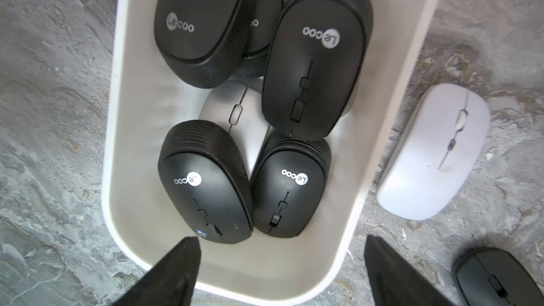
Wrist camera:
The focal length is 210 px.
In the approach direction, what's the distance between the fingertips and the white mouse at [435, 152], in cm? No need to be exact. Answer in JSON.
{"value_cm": 7}
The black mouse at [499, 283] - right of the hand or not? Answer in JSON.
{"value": true}
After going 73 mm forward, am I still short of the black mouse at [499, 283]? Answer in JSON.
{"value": false}
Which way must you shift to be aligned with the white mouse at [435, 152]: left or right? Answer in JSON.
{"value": "right"}
